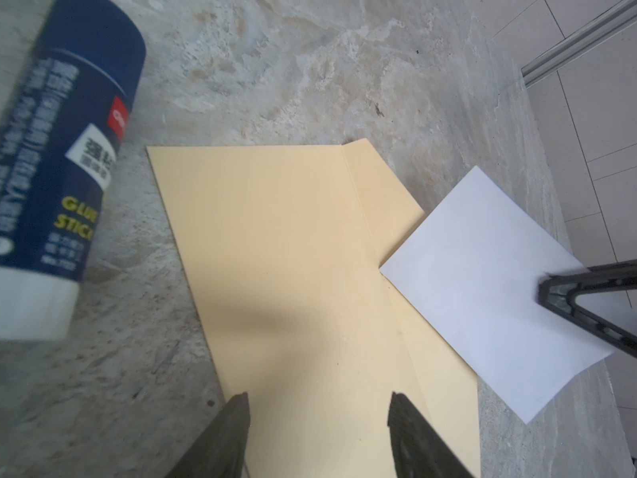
(1) How far away from the viewer does point x=327, y=285 sit?
Solution: Approximately 0.139 m.
(2) Work out how far point x=255, y=22 is from the camera's viewpoint.
Solution: Approximately 0.159 m.
(3) Compare point x=221, y=192 with point x=480, y=371: which one is closer to the camera?
Solution: Point x=221, y=192.
